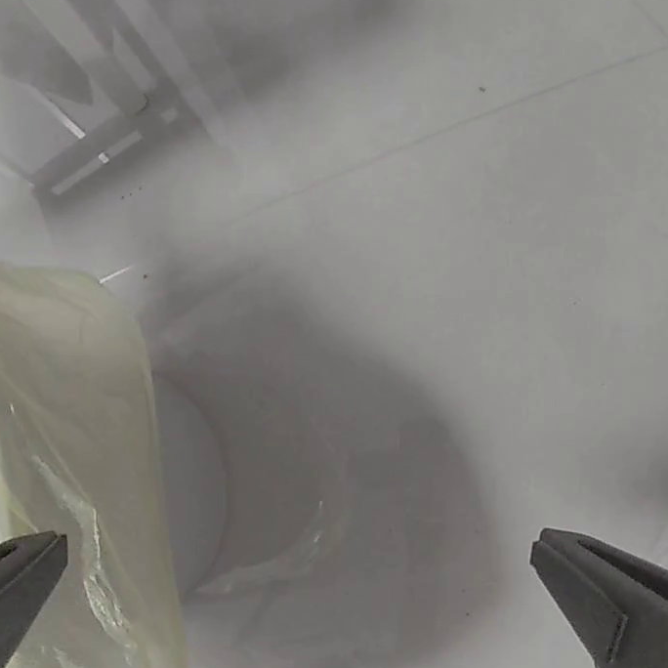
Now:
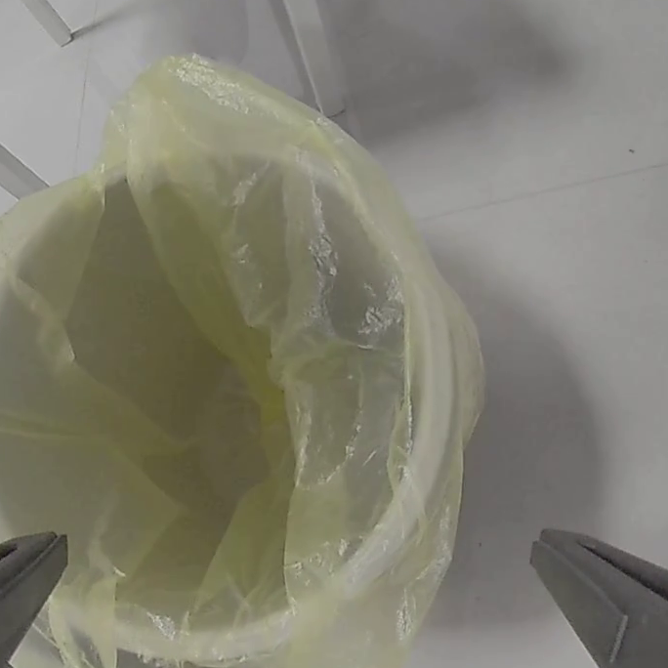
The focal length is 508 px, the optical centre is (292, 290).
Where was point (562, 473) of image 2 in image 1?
[433, 494]
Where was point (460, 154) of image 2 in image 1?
[277, 131]
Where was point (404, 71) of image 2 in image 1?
[212, 46]
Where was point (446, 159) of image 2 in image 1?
[262, 140]
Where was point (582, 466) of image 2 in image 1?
[457, 483]
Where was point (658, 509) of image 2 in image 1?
[559, 519]
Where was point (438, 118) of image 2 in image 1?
[250, 93]
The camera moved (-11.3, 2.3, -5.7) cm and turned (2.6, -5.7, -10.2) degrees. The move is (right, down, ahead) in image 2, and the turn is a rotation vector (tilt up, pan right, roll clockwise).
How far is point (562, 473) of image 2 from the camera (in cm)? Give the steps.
Same point in image 1: (433, 494)
Lens distortion: too large to triangulate
Depth by eye ~ 35.4 cm
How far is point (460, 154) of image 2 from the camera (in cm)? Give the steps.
Same point in image 1: (277, 131)
Lens distortion: too large to triangulate
Depth by eye ~ 47.2 cm
